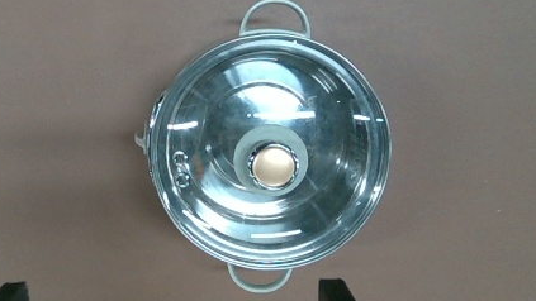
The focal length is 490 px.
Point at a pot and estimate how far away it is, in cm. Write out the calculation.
Position in the image: (264, 143)
Opposite edges: (181, 232), (357, 70)
Span in the image = sqrt((357 - 181)**2 + (232 - 70)**2) = 239 px
Actual span ~ 24.8 cm
Distance from the camera = focal length * actual span / span in the image = 490 * 24.8 / 239 = 50.8 cm
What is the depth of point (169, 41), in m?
0.616
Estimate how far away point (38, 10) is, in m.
0.617
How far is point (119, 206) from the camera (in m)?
0.642
